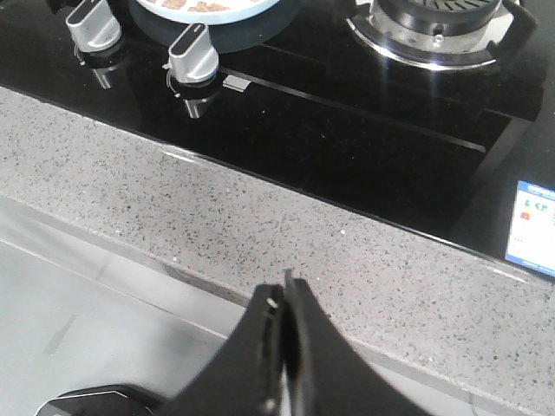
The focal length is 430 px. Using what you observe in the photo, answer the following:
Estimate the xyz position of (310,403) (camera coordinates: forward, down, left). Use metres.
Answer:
(0.063, 0.030, -0.005)

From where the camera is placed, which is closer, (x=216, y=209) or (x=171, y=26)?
(x=216, y=209)

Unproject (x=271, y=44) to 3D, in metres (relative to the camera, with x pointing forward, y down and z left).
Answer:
(0.386, -0.138, 0.003)

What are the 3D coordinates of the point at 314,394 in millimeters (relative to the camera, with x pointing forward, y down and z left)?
(65, 30, -6)

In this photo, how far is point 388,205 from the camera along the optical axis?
30.9cm

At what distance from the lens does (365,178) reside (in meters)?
0.32

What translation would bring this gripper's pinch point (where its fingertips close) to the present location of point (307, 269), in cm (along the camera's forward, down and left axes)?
(17.7, 1.8, -1.9)

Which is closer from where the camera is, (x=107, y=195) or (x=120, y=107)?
(x=107, y=195)

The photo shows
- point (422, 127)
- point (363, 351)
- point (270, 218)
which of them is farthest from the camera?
point (422, 127)

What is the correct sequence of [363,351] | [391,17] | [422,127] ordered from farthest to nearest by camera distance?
[391,17] → [422,127] → [363,351]

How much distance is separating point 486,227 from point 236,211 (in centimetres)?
17.7

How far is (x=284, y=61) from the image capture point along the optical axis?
0.38 metres

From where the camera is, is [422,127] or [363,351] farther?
[422,127]

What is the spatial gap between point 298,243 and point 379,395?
9.36 inches

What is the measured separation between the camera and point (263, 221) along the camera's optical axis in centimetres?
31.0

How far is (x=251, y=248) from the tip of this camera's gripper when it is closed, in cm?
18.6

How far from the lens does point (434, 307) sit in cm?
28.0

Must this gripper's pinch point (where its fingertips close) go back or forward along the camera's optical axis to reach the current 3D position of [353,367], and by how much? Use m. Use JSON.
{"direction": "back", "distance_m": 0.043}

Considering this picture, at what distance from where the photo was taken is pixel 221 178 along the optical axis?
32.7cm

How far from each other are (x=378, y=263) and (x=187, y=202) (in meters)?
0.14

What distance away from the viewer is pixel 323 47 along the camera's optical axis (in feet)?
1.26

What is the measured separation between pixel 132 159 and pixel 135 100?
5.6 centimetres

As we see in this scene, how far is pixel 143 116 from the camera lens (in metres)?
0.35

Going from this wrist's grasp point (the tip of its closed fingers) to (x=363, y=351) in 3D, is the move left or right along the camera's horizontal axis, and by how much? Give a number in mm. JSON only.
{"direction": "right", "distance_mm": 54}

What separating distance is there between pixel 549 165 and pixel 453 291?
12.8cm

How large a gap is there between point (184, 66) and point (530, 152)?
0.27 m

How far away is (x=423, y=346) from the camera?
269 millimetres
